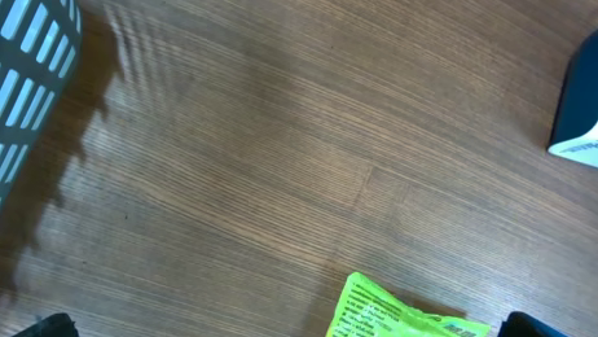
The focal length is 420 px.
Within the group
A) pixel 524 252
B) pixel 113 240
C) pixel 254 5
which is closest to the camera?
pixel 113 240

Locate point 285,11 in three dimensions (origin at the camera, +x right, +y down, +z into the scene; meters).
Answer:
(-0.011, -0.124, 0.338)

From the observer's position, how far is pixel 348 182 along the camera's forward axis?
0.35 meters

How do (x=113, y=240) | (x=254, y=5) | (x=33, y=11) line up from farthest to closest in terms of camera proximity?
(x=254, y=5), (x=113, y=240), (x=33, y=11)

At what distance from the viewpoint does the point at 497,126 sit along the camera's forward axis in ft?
1.25

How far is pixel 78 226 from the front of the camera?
303 mm

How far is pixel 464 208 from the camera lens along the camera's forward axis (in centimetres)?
37.3

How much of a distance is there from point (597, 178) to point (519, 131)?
0.10 metres

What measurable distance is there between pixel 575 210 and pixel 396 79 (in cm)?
21.8

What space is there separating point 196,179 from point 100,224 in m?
0.08

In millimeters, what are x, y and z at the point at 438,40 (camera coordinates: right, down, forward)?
(119, -109, 368)

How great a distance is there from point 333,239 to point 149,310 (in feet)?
0.51

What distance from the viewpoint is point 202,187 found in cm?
32.2

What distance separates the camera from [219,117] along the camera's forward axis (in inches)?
12.84

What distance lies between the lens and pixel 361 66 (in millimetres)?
352

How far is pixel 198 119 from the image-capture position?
32.3cm

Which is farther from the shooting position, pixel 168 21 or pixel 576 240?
pixel 576 240

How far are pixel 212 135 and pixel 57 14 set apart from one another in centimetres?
13.0

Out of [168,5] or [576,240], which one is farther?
[576,240]

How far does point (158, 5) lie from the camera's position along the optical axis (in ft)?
1.04

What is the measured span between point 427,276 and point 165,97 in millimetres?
264

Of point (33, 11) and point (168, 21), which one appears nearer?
point (33, 11)

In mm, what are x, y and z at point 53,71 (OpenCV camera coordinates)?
(-155, -61, 263)
